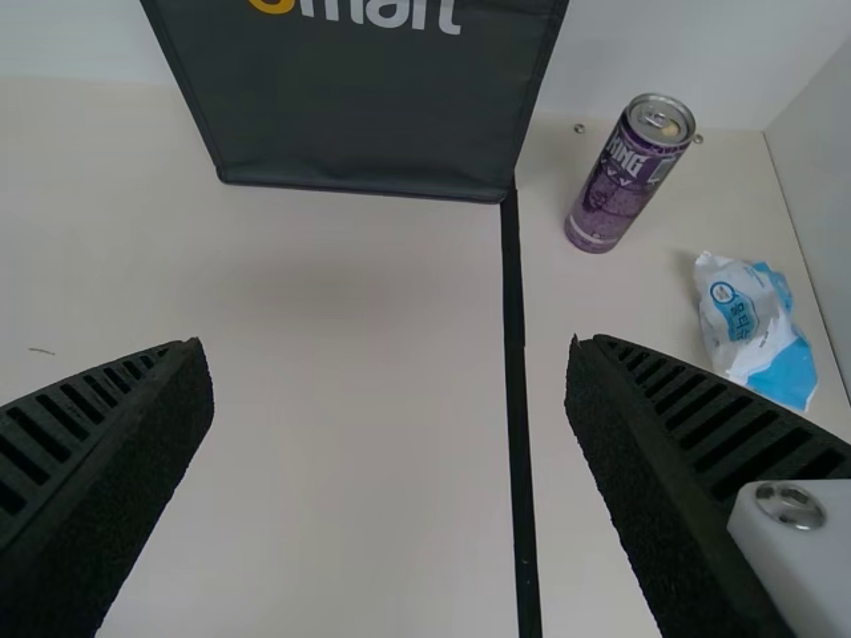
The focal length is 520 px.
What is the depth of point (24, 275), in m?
0.47
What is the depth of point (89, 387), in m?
0.09
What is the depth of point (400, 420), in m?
0.44
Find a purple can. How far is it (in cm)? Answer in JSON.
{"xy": [652, 136], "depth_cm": 39.5}
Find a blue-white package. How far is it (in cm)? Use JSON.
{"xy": [758, 348], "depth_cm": 43.0}
